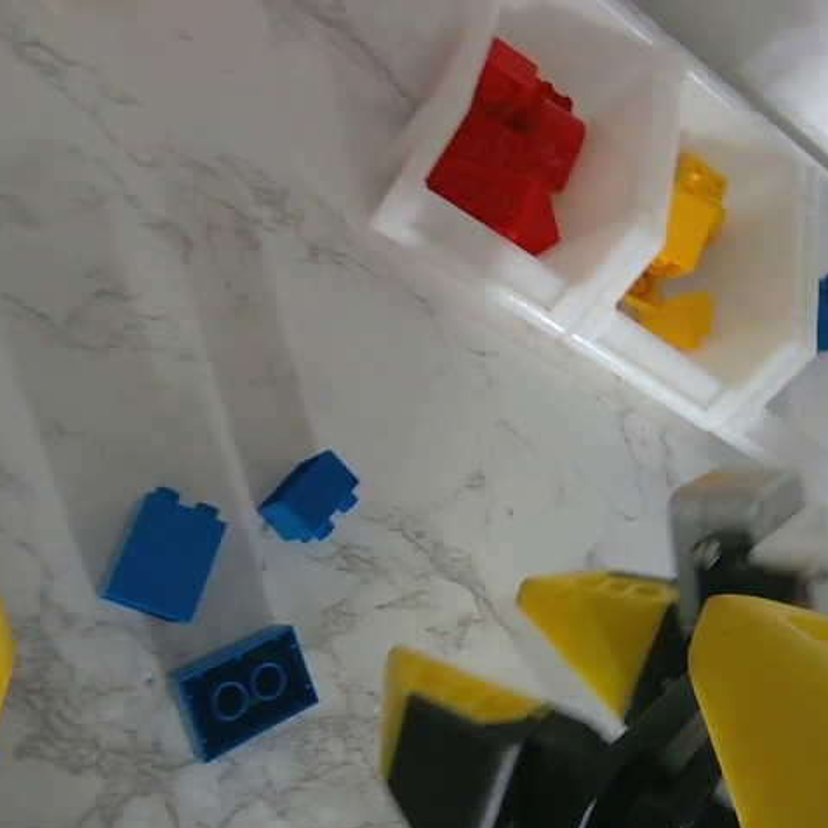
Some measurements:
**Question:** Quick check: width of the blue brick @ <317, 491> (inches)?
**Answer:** Close to 0.9 in.

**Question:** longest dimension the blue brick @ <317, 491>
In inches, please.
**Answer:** 1.6 in end to end.

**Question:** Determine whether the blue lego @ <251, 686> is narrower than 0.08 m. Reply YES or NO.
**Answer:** YES.

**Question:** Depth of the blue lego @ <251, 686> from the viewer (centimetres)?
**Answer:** Estimated at 25.4 cm.

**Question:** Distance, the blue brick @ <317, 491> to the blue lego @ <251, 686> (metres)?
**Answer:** Looks like 0.077 m.

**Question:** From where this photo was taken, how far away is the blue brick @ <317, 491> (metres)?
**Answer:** The camera is 0.274 m from the blue brick @ <317, 491>.

